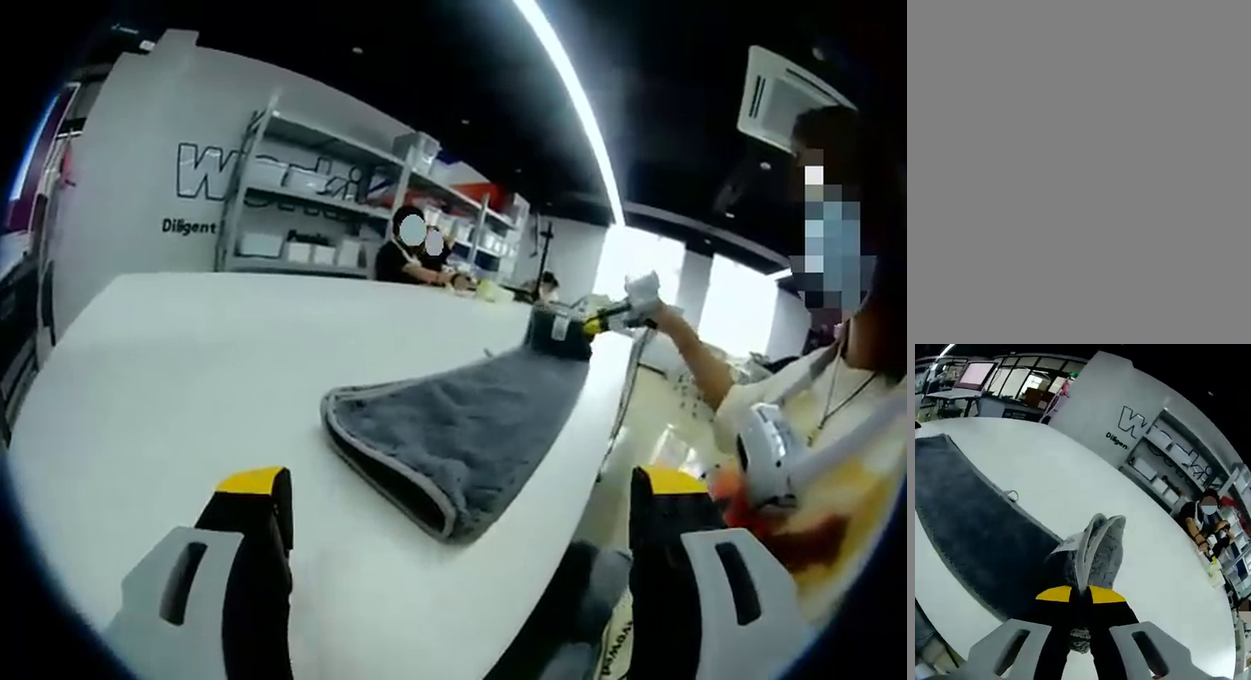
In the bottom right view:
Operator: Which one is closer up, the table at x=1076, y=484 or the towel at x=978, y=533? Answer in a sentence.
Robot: Between the table at x=1076, y=484 and the towel at x=978, y=533, the one that comes first in depth is the towel.
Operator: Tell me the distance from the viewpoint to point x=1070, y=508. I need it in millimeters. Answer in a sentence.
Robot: The distance from the camera to point x=1070, y=508 is 362 mm.
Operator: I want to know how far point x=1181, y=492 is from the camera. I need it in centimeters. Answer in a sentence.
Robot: From the viewpoint of this photo, point x=1181, y=492 is 233.1 cm away.
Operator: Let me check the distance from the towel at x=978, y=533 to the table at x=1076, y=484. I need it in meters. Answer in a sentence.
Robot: The table at x=1076, y=484 lies at a distance from the towel at x=978, y=533 of about 0.360 m.
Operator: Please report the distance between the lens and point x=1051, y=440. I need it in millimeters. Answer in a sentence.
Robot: The camera is separated from point x=1051, y=440 by 772 mm.
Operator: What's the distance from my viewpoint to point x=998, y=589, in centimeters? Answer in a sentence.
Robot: The camera sees point x=998, y=589 at a depth of 13.8 cm.
